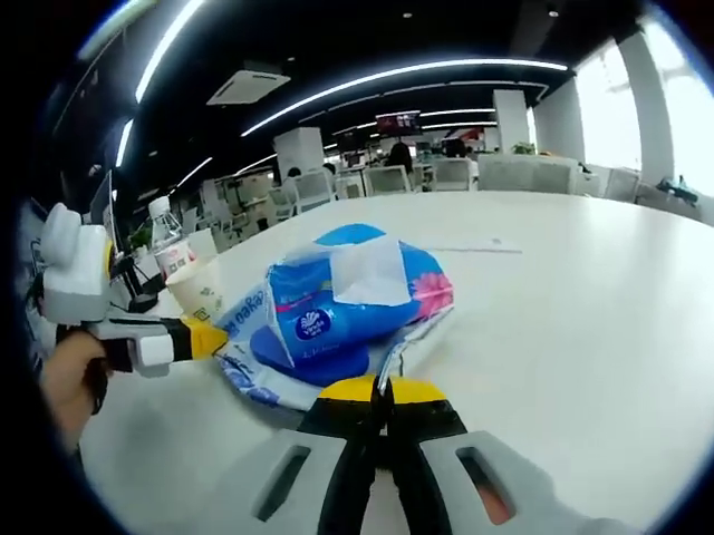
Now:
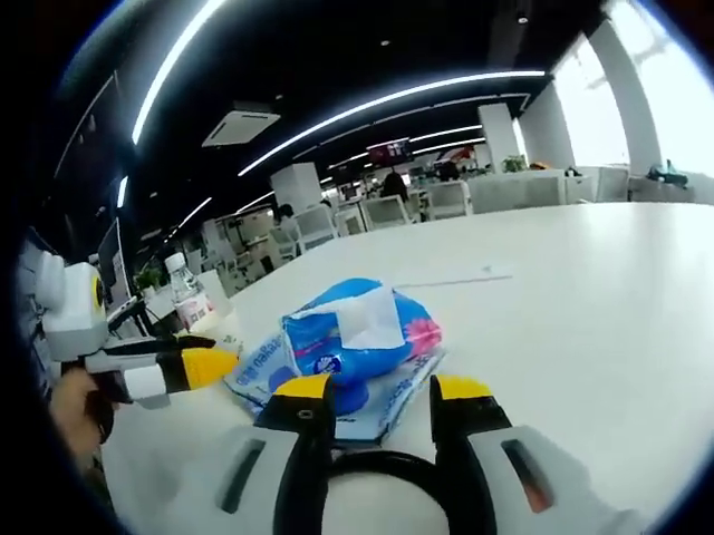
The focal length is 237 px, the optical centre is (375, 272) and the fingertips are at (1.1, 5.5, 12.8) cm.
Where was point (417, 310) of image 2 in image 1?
[428, 263]
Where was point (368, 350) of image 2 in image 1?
[366, 306]
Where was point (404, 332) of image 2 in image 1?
[411, 288]
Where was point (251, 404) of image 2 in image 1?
[226, 364]
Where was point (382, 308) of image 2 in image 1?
[385, 258]
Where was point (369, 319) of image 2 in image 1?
[369, 269]
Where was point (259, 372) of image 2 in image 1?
[240, 330]
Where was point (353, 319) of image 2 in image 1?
[348, 268]
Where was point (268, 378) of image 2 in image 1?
[250, 337]
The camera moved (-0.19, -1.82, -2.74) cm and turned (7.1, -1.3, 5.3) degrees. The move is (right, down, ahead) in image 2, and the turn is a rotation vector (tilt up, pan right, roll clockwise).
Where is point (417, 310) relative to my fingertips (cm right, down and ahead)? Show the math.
Same point in image 1: (428, 263)
Lens distortion: too large to triangulate
Estimated depth ≈ 21.8 cm
Right of the camera ≈ 4.0 cm
Down from the camera ≈ 3.6 cm
Offset = (right, down, depth) - fingertips = (4.0, 3.6, 21.8) - (1.1, 5.5, 12.8) = (2.9, -1.9, 9.0) cm
Is that point where the fingertips would close? no
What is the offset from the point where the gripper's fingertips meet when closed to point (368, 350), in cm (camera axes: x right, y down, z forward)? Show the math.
Same point in image 1: (366, 306)
Lens distortion: too large to triangulate
Estimated depth ≈ 18.6 cm
Right of the camera ≈ -0.5 cm
Down from the camera ≈ 6.4 cm
Offset = (right, down, depth) - fingertips = (-0.5, 6.4, 18.6) - (1.1, 5.5, 12.8) = (-1.6, 0.9, 5.8) cm
Is that point where the fingertips would close? no
